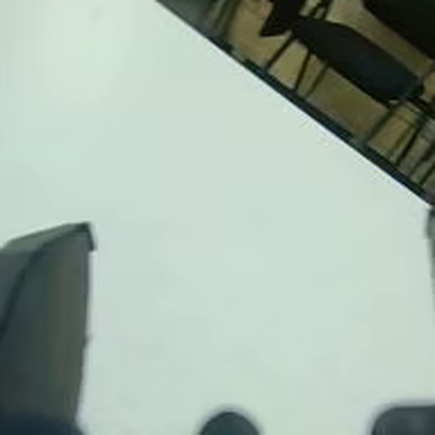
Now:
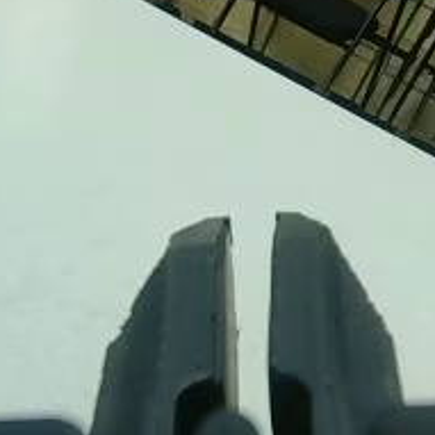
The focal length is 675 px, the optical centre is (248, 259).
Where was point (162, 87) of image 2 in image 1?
[225, 135]
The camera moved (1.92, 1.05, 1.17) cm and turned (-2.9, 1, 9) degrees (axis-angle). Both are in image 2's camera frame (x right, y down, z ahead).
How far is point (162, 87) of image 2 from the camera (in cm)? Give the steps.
In image 1: (225, 135)
Lens distortion: small
With the camera's turn undone = (225, 135) rotated by (2.9, -1, -9) degrees = (191, 105)
Disparity in x = 191 - 162 = 29 px
Pixels from centre = 191 - 248 = -57 px
Depth = (focal length * move right - pixels from centre * move ahead) / disparity = (675 * 1.92 - (-57) * 1.17) / 29 = (1296 - (-66.69)) / 29 = 1362.69 / 29 = 47.0 cm
